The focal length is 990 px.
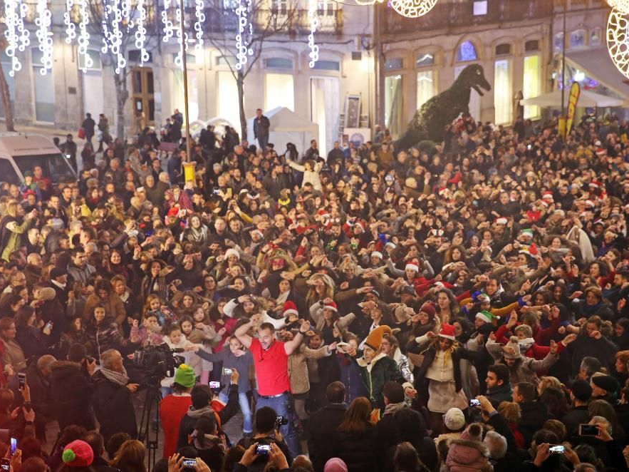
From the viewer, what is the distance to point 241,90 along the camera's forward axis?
90.4ft

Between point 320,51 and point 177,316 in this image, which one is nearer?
point 177,316

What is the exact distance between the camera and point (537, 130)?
27302 millimetres

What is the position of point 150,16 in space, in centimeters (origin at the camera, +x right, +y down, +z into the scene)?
(-505, -677, 3055)

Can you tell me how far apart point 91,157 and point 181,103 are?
9825 mm

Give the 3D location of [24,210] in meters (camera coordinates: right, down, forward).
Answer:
(-4.05, -0.35, 13.82)

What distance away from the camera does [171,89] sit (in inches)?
1243

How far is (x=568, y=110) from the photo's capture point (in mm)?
25495

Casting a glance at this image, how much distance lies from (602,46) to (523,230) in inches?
933

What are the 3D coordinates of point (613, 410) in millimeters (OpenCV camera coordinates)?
(2224, 1295, 7421)

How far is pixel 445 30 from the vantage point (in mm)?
31041

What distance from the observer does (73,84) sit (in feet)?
106

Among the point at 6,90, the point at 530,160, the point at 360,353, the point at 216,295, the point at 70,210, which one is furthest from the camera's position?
the point at 6,90

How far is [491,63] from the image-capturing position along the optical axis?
1274 inches

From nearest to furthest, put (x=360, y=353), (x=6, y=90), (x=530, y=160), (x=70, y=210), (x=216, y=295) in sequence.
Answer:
(x=360, y=353) < (x=216, y=295) < (x=70, y=210) < (x=530, y=160) < (x=6, y=90)

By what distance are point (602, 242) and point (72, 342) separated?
7059 millimetres

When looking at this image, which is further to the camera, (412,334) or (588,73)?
(588,73)

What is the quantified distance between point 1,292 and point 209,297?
223 cm

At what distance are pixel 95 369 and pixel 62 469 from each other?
6.62ft

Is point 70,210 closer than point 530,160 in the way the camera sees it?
Yes

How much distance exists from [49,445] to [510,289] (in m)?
5.25

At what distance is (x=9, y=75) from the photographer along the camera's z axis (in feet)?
109

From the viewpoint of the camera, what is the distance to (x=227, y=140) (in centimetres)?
2260
